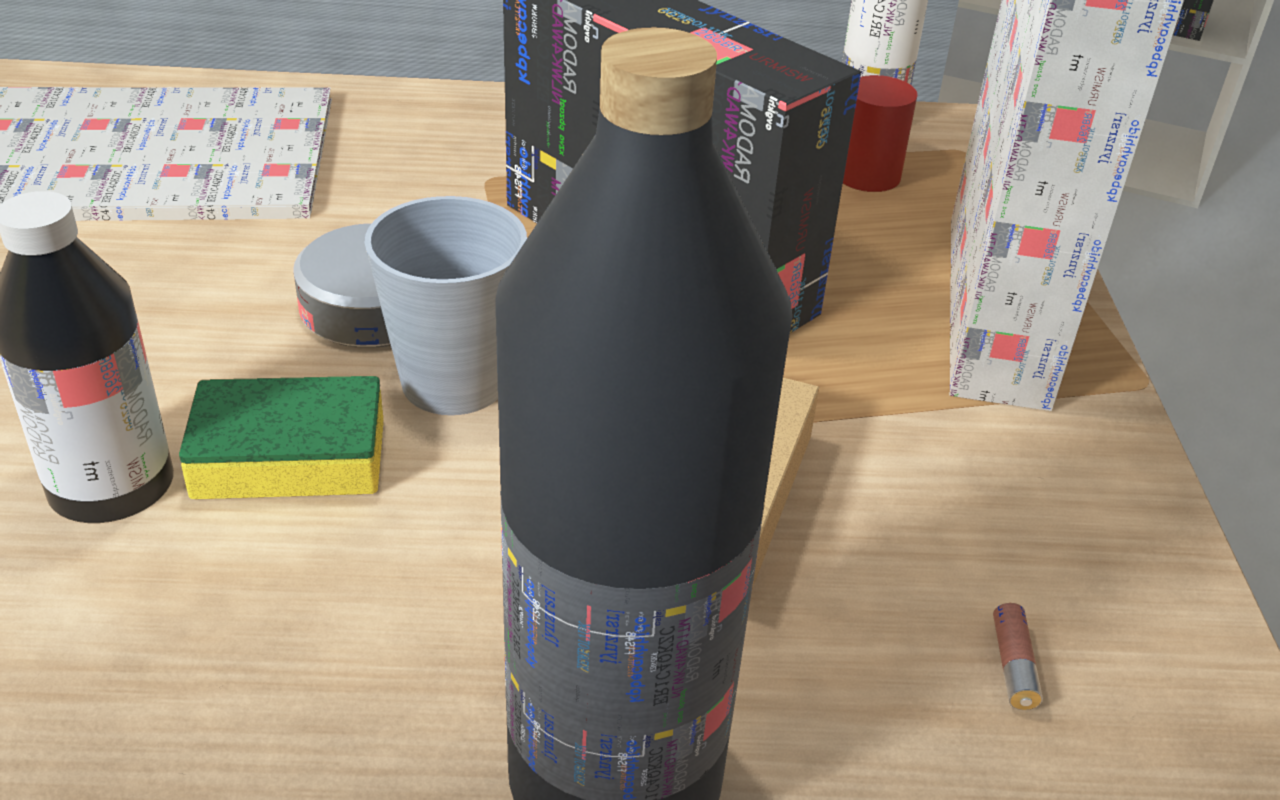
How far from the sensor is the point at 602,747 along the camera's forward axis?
1.496ft

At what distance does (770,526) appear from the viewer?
0.62 metres

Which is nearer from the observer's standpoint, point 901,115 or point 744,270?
point 744,270

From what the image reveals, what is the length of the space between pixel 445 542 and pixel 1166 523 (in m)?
0.36

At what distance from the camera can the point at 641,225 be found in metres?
0.35

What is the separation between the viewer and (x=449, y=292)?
2.095 ft

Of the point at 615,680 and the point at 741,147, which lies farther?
the point at 741,147

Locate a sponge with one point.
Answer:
(283, 437)

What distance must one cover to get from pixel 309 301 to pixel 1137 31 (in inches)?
17.59

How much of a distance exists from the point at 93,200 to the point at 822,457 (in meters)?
0.49

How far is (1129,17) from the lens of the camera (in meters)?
0.59

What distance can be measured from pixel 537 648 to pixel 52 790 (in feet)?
0.73

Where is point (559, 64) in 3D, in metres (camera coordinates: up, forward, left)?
(0.196, 0.767, 0.047)

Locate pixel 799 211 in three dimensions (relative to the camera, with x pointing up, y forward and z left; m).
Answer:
(0.103, 0.713, -0.087)

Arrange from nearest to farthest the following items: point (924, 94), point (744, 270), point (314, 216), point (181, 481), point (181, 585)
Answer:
point (744, 270) → point (181, 585) → point (181, 481) → point (314, 216) → point (924, 94)

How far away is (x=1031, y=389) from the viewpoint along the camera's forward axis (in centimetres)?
72.1

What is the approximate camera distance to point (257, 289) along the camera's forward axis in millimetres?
783

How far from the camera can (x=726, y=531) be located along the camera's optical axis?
40.3 cm
